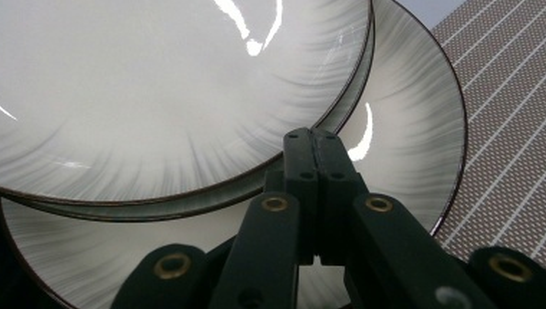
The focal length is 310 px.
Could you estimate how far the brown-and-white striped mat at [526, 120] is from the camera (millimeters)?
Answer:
148 mm
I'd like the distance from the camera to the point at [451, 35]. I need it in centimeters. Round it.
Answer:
18 cm
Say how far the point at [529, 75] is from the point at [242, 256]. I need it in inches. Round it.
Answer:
7 in
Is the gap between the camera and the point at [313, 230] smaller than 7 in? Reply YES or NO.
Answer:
YES
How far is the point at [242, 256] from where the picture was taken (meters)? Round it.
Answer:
0.06 m
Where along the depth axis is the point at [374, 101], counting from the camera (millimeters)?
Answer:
150 mm
